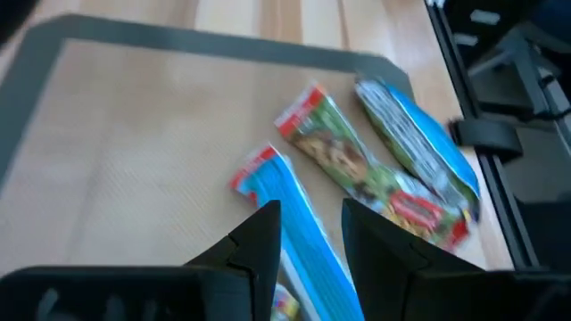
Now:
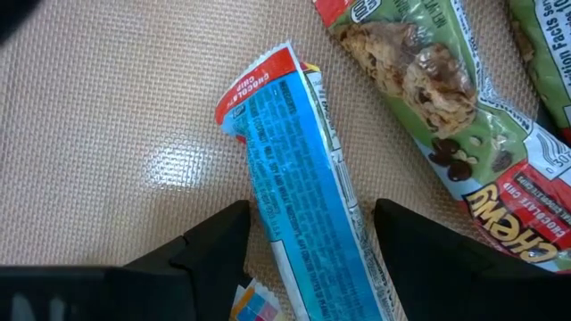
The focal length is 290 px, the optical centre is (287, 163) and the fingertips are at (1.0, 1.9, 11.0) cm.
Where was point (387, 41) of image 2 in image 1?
[319, 139]
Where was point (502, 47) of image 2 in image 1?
[374, 140]
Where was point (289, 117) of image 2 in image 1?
[278, 176]
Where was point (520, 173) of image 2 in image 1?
[400, 196]
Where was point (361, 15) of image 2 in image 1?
[305, 130]
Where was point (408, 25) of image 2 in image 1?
[327, 131]
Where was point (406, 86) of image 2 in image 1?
[333, 158]
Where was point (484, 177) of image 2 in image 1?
[384, 200]
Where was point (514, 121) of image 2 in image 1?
[388, 170]
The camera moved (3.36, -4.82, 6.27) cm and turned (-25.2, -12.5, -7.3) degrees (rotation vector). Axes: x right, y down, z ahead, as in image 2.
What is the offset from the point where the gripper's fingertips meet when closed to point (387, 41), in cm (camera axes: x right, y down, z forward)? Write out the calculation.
In image 1: (319, 139)
Lens distortion: small
Corrected for the turn = (319, 139) rotated by (25.2, 12.5, 7.3) degrees = (410, 0)
Parallax in y = 0 - 41 = -41 px
Pixels from centre = 0 - 163 = -163 px
Depth = (focal length · move down - pixels from centre · move ahead) / parallax = (290 · (-4.82) - (-163) · 6.27) / (-41) = (-1397.8 - (-1022.01)) / (-41) = -375.79 / (-41) = 9.2 cm
Right of the camera = (x - centre x) · depth / focal length = (387 - 287) · 9.2 / 290 = 3.2 cm
Down from the camera = (y - centre y) · depth / focal length = (41 - 163) · 9.2 / 290 = -3.9 cm
Offset = (right, down, depth) - fingertips = (3.2, -3.9, 9.2) - (1.0, 1.9, 11.0) = (2.2, -5.8, -1.8) cm
Between the fingers? no
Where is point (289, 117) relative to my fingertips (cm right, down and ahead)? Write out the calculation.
In image 1: (278, 176)
Lens distortion: small
Corrected for the turn = (278, 176) rotated by (25.2, 12.5, 7.3) degrees = (352, 44)
Parallax in y = 44 - 117 = -73 px
Pixels from centre = 44 - 163 = -119 px
Depth = (focal length · move down - pixels from centre · move ahead) / parallax = (290 · (-4.82) - (-119) · 6.27) / (-73) = (-1397.8 - (-746.13)) / (-73) = -651.67 / (-73) = 8.9 cm
Right of the camera = (x - centre x) · depth / focal length = (289 - 287) · 8.9 / 290 = 0.1 cm
Down from the camera = (y - centre y) · depth / focal length = (117 - 163) · 8.9 / 290 = -1.4 cm
Offset = (right, down, depth) - fingertips = (0.1, -1.4, 8.9) - (1.0, 1.9, 11.0) = (-0.9, -3.3, -2.1) cm
Between the fingers? no
